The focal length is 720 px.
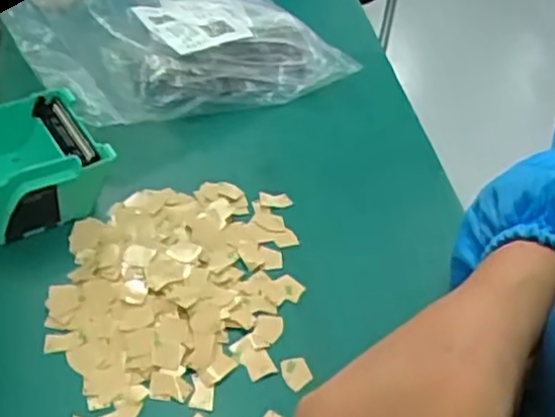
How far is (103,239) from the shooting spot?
0.396 m

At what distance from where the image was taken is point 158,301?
0.367m

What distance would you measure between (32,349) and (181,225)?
10.7 centimetres

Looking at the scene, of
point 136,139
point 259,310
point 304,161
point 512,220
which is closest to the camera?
point 512,220

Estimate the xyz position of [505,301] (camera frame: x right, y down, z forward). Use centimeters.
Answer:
(8.9, 3.6, 28.4)

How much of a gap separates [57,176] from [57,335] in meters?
0.086

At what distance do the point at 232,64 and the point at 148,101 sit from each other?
0.240 ft

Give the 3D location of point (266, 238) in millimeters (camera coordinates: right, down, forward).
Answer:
(-6, 17, 418)

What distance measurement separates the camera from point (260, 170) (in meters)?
0.477

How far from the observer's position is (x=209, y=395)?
34.4 centimetres

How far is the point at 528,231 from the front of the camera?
0.312m

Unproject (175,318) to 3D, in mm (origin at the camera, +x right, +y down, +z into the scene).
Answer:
(-52, 55, 362)

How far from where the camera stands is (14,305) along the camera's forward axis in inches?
14.38

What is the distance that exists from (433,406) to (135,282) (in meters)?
0.181

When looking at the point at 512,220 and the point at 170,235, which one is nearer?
the point at 512,220

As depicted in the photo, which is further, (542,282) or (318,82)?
(318,82)

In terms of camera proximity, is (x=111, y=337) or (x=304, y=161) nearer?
(x=111, y=337)

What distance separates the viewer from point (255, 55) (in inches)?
19.72

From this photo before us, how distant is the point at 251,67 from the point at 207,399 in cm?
24.8

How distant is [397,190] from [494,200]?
16.0 cm

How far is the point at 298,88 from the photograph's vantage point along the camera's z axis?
50.8cm

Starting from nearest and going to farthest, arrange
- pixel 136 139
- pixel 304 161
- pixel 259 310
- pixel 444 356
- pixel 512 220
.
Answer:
pixel 444 356, pixel 512 220, pixel 259 310, pixel 136 139, pixel 304 161

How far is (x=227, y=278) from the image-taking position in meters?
0.391
